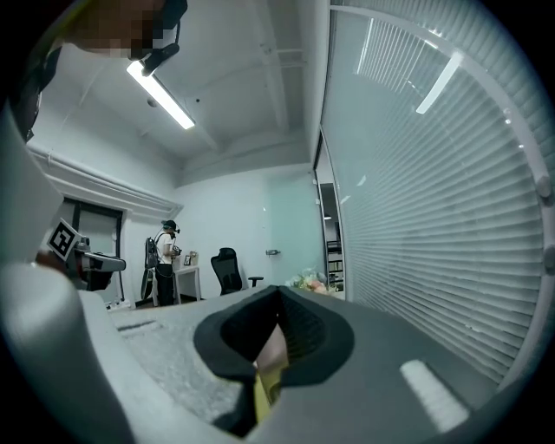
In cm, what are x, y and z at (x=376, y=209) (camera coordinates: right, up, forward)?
(49.6, 5.7, 57.8)

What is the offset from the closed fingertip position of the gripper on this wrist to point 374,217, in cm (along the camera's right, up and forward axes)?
(50.8, 7.1, 50.0)

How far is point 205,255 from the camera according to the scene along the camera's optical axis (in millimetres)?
2395

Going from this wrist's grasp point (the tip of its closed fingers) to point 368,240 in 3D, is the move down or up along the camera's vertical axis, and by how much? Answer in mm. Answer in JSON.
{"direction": "down", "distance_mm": 65}

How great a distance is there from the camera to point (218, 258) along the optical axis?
1.665 metres

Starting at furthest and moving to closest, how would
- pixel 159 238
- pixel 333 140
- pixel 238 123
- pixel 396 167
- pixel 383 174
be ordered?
pixel 238 123, pixel 159 238, pixel 333 140, pixel 383 174, pixel 396 167

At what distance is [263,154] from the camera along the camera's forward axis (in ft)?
8.499

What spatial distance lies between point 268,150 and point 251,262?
7.485 ft

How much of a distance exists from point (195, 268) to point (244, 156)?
257.7cm

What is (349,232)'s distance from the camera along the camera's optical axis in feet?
3.134

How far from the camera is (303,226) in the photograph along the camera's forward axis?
2.143m

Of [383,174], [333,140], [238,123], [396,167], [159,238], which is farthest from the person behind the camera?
[238,123]

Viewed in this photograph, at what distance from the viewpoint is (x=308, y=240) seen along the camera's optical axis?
2098 millimetres

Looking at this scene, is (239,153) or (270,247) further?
(239,153)

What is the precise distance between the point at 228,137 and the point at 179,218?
2255mm

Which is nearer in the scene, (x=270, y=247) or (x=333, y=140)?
(x=333, y=140)

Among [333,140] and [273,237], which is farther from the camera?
[273,237]

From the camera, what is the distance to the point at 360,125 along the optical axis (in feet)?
1.884

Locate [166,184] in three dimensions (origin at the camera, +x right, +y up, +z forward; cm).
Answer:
(-279.7, 89.5, 256.4)

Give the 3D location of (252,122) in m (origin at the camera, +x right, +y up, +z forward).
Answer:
(-0.588, 2.144, 2.444)

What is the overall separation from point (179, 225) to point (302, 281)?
3227 mm

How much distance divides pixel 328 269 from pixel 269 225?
1.215 meters

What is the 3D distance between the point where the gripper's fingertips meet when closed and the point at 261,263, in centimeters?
220.1

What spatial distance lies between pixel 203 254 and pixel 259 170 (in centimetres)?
205.1

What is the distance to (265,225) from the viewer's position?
7.424ft

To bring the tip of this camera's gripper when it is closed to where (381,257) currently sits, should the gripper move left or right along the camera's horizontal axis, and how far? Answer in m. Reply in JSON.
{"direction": "right", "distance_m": 0.518}

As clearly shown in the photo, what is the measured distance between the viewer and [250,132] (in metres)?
2.695
